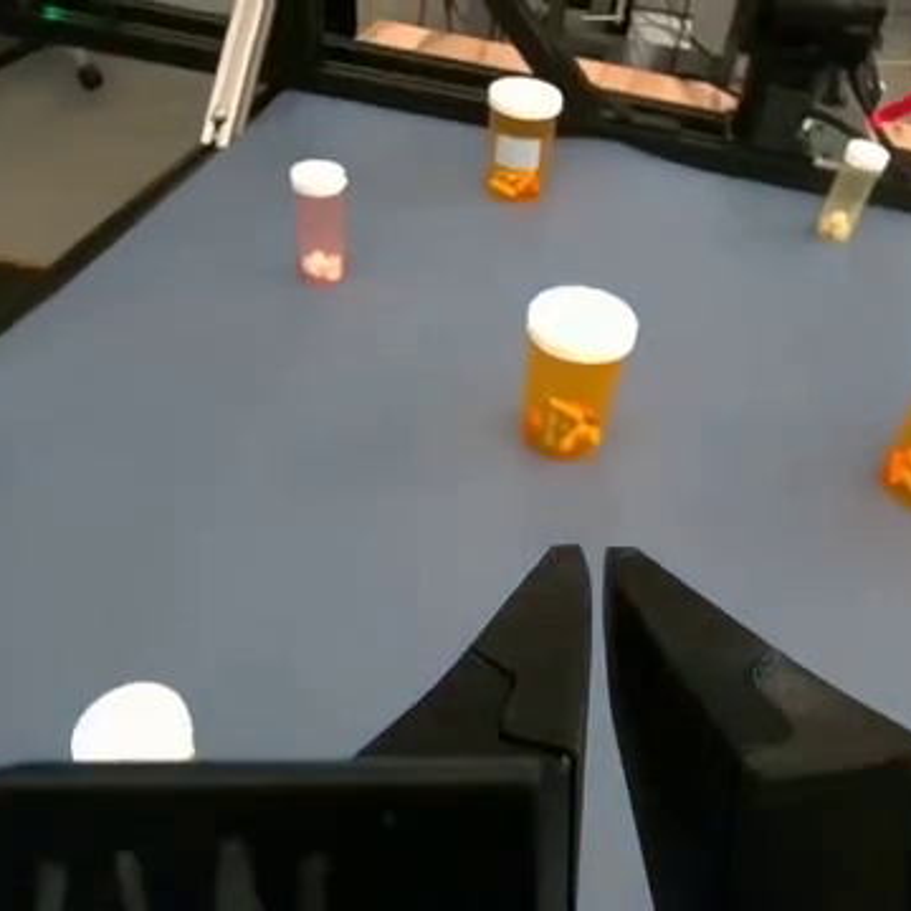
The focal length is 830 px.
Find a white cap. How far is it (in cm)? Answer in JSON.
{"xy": [580, 317], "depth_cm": 34.0}
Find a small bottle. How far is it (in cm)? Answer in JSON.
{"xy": [861, 168], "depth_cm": 51.5}
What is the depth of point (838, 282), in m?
0.511
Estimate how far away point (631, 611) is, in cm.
8.8
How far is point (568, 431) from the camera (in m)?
0.361
